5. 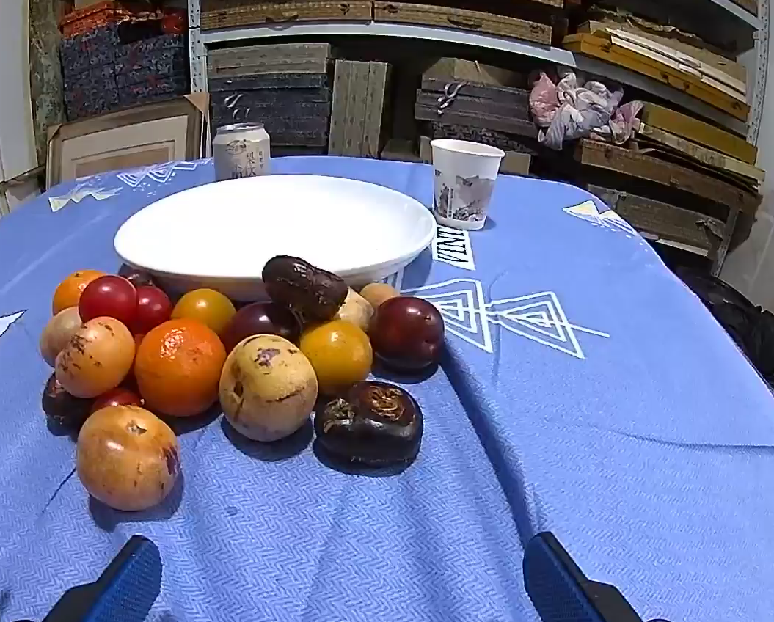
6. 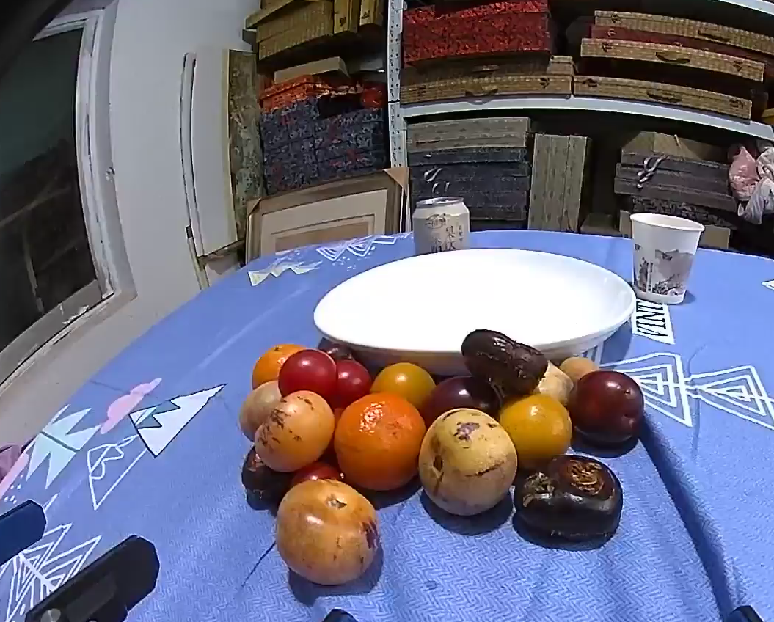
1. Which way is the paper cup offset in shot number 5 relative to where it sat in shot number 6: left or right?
Left.
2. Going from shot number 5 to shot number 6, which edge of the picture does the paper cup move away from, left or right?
Left.
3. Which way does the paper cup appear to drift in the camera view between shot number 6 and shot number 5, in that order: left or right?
Left.
